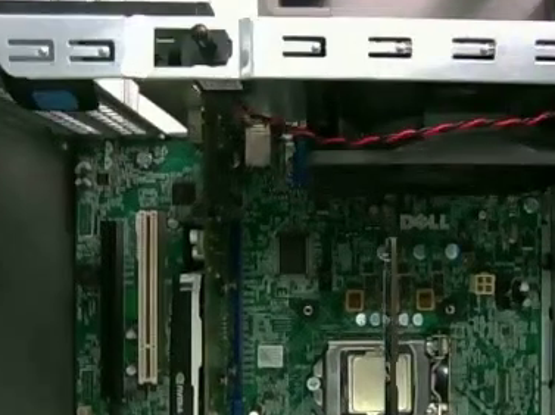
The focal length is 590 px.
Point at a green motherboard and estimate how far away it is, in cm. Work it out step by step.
Pixel: (283, 267)
Endpoints: (77, 359), (539, 356)
Span in pixels = sqrt((539 - 77)**2 + (359 - 356)**2) = 462 px
Physical span ~ 24.3 cm
Distance = focal length * physical span / span in pixels = 590 * 24.3 / 462 = 31.0 cm
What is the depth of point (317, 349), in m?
0.307
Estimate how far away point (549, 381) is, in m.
0.324
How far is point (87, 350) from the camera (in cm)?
30.0
